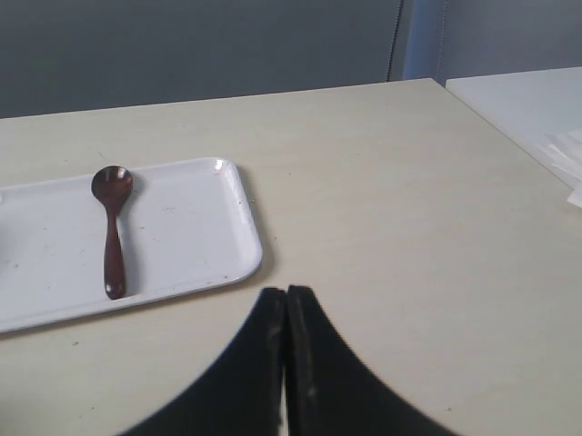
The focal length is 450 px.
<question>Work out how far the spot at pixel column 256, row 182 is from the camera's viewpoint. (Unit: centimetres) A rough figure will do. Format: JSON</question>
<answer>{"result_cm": 47}</answer>
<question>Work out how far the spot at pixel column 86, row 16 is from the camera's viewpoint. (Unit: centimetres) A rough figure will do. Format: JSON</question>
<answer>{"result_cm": 74}</answer>
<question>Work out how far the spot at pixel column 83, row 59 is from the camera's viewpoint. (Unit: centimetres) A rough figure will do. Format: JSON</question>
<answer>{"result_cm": 77}</answer>
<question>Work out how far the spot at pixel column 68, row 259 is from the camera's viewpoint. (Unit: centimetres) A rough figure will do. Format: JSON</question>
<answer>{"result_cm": 38}</answer>
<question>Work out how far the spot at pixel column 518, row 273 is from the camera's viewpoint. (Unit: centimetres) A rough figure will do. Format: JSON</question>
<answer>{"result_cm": 36}</answer>
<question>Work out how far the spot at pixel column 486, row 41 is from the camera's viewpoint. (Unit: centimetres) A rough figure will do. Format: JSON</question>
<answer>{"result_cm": 88}</answer>
